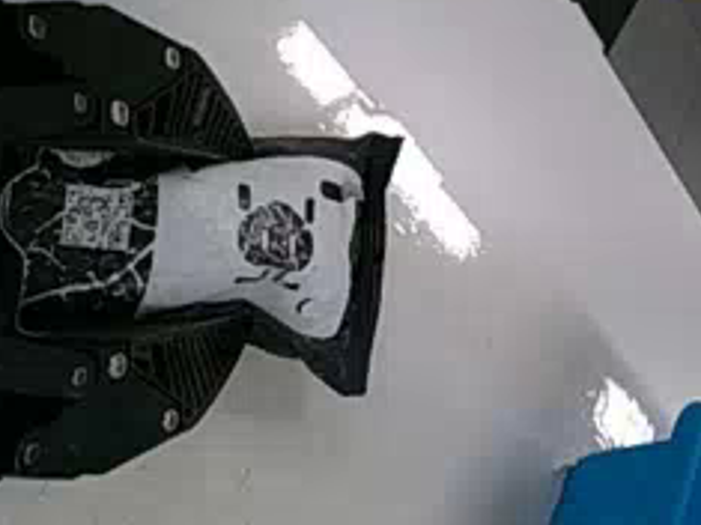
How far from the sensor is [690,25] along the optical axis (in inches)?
79.76

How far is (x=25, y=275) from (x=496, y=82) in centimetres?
23.1

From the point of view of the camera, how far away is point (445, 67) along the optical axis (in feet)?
0.93

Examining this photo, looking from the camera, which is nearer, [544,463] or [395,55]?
[395,55]

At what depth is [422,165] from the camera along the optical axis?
0.885 feet

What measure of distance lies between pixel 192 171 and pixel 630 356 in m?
0.27

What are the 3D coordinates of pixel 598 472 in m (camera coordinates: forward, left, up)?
(0.282, -0.113, -0.096)

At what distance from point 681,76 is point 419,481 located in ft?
6.93

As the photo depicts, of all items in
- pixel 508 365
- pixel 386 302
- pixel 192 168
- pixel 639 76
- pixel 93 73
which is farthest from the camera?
pixel 639 76

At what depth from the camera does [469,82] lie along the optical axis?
0.954ft

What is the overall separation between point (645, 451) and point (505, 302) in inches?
3.47

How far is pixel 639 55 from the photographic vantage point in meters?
1.82

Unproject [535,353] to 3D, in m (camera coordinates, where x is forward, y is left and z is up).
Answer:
(0.299, -0.088, -0.043)

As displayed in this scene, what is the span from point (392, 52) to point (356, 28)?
0.02m

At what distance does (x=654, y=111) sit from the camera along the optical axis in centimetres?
184.0

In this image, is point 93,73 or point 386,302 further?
point 386,302

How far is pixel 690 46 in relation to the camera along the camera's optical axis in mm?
2002

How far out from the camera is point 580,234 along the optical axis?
32.5cm

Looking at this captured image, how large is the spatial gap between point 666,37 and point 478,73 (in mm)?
1991

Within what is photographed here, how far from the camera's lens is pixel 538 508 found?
291 mm

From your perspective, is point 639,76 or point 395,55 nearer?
point 395,55

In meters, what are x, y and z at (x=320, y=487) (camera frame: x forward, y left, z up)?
(0.232, 0.009, -0.078)

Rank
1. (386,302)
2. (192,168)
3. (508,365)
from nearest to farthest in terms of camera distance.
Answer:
(192,168), (386,302), (508,365)
